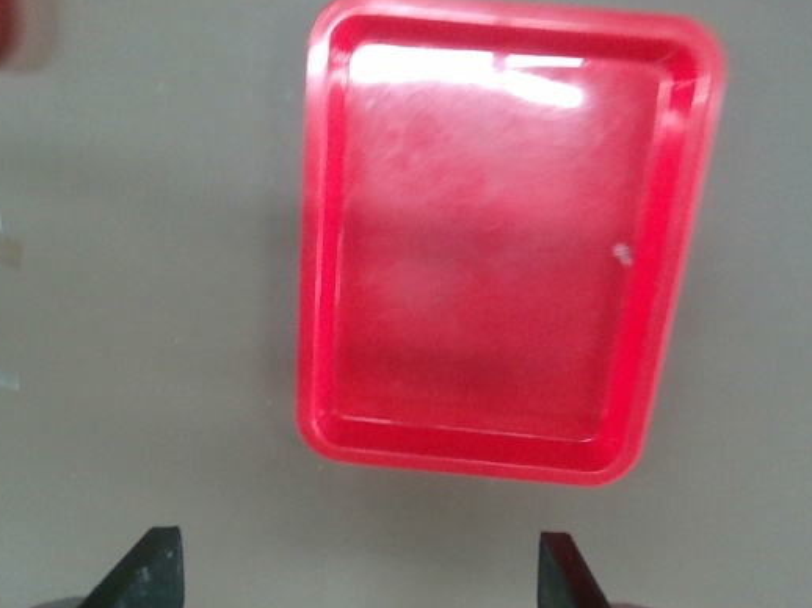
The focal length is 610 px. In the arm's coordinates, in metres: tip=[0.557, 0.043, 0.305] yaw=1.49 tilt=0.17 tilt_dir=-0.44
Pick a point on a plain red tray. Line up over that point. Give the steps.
Plain red tray: at (505, 152)
Where the gripper would land: (412, 292)
Gap right in the picture ≈ 0.066 m
Gap up in the picture ≈ 0.102 m
Picture right, in the arm's axes = (cos(yaw), sin(yaw)) = (cos(1.49), sin(1.49)) = (0.081, 0.997)
Picture up, in the arm's axes = (-sin(yaw), cos(yaw)) = (-0.997, 0.081)
Move = gap right × picture right + gap up × picture up = 0.066 × (0.081, 0.997) + 0.102 × (-0.997, 0.081) = (-0.096, 0.074) m
New position = tip + move = (0.557, 0.043) + (-0.096, 0.074) = (0.461, 0.117) m
Distance to move = √((-0.096)² + 0.074²) = 0.121 m
Already lined up (within 0.02 m)? 0.121 ≥ 0.02, so no
